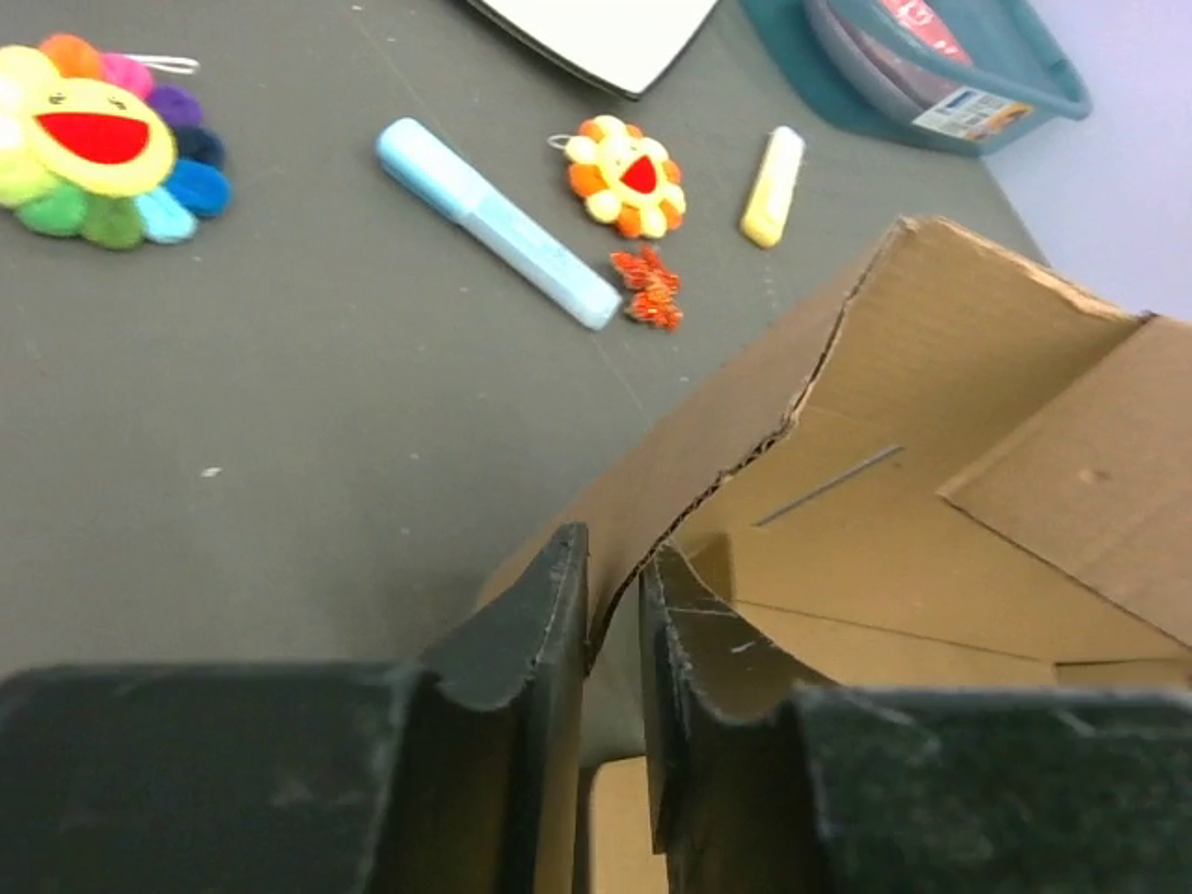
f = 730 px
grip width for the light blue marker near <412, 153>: 0.8 inches
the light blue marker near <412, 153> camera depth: 11.5 inches
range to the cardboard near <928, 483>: 7.6 inches
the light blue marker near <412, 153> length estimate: 4.7 inches
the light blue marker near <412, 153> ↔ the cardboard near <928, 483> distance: 9.0 inches
